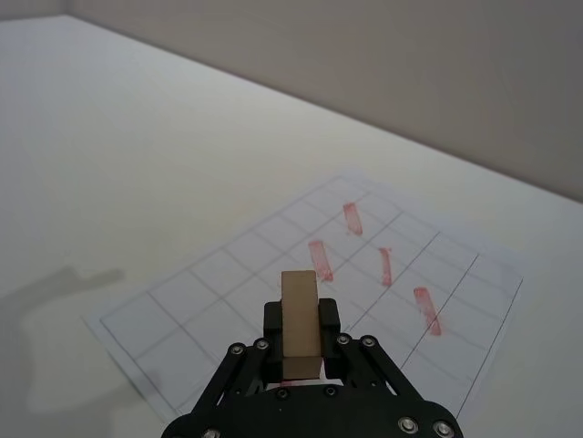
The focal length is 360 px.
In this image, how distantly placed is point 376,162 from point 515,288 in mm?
183

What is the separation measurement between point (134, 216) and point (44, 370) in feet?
0.424

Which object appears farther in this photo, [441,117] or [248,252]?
[441,117]

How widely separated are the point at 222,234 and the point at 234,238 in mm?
11

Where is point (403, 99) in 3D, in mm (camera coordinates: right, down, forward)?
(142, -150, 450)

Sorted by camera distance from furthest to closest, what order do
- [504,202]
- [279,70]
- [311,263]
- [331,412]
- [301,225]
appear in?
[279,70], [504,202], [301,225], [311,263], [331,412]

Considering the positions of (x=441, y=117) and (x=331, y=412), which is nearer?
(x=331, y=412)

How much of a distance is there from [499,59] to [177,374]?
421 mm

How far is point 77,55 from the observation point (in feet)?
1.727

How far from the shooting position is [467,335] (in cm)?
24.5

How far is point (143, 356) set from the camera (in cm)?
21.6

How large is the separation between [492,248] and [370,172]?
5.40 inches

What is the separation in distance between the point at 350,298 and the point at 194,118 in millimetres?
288

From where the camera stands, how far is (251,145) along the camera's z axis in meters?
0.392

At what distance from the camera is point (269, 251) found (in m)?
0.283

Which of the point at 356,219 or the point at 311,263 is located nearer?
the point at 311,263

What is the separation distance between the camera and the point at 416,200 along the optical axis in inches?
13.80

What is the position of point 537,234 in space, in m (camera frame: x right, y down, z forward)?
(0.231, 0.014, 0.332)

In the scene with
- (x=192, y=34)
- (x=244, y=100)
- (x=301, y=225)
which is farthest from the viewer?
(x=192, y=34)

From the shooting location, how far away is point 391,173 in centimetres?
38.1

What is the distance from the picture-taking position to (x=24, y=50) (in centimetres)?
52.0

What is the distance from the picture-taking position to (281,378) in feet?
0.478

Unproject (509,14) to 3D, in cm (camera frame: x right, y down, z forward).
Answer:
(21.7, -20.3, 35.2)
